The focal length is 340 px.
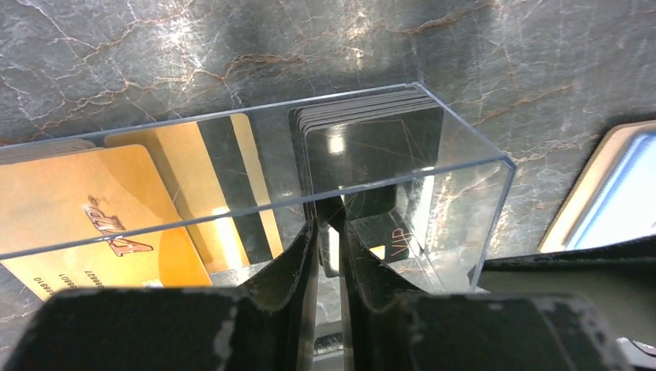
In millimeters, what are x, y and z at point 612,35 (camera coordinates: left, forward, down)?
(-124, 148, -68)

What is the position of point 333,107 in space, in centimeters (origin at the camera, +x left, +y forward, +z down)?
(0.0, 13.8, -3.3)

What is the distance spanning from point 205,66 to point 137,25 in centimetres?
2.4

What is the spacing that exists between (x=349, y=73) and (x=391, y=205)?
0.068 m

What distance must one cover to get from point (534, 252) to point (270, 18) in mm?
240

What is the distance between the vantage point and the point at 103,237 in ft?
0.430

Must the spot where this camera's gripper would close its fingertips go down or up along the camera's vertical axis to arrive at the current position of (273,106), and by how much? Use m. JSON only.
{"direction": "up", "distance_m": 0.051}

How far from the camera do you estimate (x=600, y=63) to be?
156mm

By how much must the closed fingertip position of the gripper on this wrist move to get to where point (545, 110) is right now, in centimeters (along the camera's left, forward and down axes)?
(-10.9, 1.8, -5.7)

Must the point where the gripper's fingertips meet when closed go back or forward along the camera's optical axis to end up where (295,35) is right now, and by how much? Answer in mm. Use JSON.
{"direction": "back", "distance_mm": 28}

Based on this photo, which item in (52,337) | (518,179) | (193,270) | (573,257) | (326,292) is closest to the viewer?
(52,337)

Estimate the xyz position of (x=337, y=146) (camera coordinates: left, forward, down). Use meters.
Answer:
(-0.002, 0.131, -0.016)

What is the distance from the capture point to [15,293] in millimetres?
169

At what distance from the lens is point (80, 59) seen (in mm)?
112

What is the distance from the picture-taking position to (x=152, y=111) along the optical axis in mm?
128

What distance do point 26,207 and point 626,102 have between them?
0.276 metres

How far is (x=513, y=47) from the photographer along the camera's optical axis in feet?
0.467

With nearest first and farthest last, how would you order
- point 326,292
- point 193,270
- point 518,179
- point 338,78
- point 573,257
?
point 573,257 → point 338,78 → point 193,270 → point 518,179 → point 326,292

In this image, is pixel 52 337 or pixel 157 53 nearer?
pixel 52 337

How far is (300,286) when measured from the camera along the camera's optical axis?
7.9 cm

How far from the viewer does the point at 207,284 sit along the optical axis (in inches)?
7.04

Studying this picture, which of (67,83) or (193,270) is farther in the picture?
(193,270)

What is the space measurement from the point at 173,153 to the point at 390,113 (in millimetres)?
87

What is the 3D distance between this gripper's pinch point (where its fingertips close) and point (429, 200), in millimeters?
68

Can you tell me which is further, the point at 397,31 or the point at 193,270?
the point at 193,270

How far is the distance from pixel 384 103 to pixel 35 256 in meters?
0.160

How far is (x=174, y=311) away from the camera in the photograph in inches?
1.27
